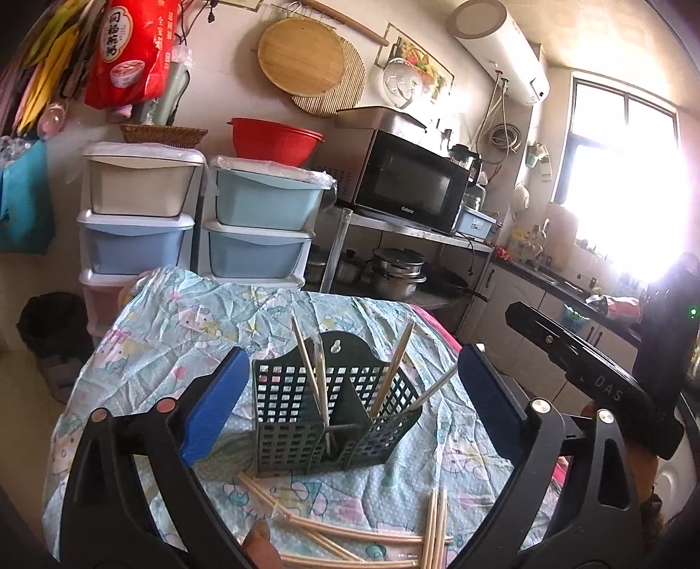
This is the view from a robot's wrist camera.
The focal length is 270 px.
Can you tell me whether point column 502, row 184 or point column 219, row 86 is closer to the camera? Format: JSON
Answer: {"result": "point column 219, row 86"}
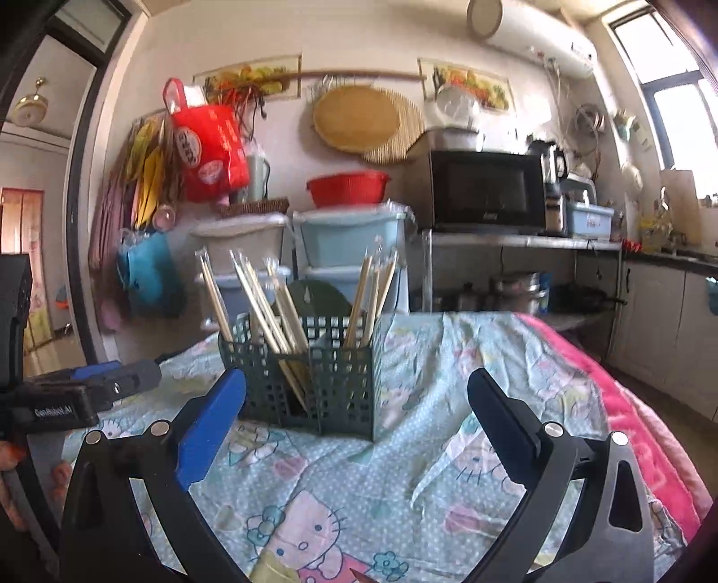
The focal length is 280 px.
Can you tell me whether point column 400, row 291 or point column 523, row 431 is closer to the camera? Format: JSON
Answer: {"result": "point column 523, row 431"}
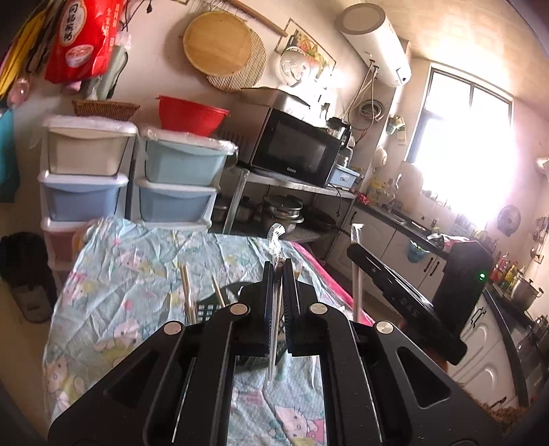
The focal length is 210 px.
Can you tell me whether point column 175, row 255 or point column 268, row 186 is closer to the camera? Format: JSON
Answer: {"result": "point column 175, row 255"}
